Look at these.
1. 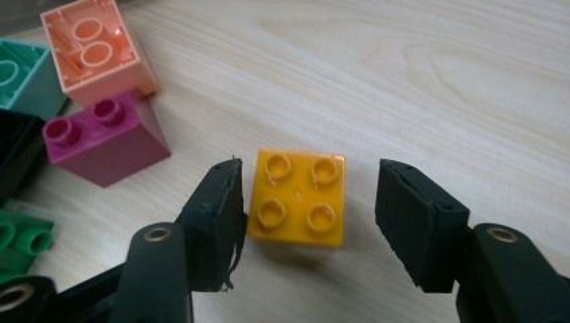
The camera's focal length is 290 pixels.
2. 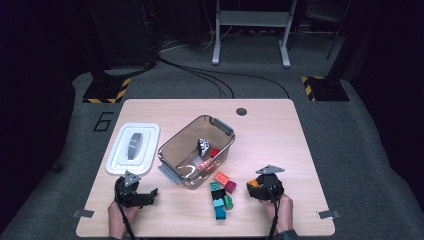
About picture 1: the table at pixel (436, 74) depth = 14 cm
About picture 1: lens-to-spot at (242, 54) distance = 15 cm
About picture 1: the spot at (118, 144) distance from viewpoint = 11 cm
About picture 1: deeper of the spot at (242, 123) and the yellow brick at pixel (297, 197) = the spot at (242, 123)
